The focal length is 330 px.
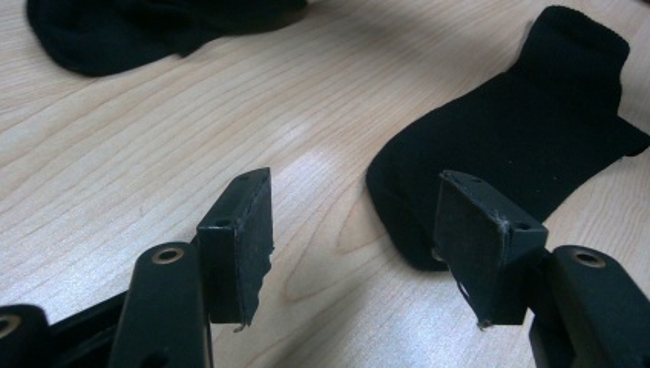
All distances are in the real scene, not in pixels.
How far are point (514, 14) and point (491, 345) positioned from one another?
0.891 feet

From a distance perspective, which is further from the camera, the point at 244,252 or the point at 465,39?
the point at 465,39

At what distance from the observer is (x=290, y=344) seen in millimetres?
110

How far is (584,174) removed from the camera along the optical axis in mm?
182

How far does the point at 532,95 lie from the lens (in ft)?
0.680

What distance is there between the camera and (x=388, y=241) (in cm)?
13.8

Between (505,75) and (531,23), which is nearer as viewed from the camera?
(505,75)

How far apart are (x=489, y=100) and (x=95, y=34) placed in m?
0.213

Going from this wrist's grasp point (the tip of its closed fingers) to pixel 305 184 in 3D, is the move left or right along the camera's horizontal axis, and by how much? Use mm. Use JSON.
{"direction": "left", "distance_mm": 18}

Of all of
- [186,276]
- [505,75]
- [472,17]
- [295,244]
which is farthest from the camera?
[472,17]

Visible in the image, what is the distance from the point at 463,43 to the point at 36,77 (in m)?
0.249

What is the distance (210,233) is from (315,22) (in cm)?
18.3

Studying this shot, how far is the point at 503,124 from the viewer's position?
0.619 feet

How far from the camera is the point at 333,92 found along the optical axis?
18.0 centimetres

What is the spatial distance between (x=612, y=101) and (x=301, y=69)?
0.699 feet

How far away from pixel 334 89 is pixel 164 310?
0.492 feet

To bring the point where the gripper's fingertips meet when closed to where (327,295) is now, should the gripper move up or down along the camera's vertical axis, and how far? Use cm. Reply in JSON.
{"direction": "down", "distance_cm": 3.3}

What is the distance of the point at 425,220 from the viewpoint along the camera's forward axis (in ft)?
0.468

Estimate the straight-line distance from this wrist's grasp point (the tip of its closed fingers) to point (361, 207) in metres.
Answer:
0.032

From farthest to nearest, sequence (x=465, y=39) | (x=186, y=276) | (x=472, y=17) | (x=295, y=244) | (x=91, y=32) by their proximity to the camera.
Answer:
(x=472, y=17), (x=465, y=39), (x=91, y=32), (x=295, y=244), (x=186, y=276)

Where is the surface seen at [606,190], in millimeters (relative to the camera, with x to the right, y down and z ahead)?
(156, 4, 183)

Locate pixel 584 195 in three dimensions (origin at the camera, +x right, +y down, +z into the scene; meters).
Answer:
(0.140, 0.006, 0.177)

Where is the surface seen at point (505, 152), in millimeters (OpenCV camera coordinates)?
(96, -17, 177)

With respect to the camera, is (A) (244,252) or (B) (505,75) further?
(B) (505,75)

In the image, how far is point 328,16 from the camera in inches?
8.60

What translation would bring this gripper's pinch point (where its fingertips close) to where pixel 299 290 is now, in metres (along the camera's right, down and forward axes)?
(-0.019, 0.031, 0.007)

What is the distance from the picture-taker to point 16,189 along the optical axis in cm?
11.9
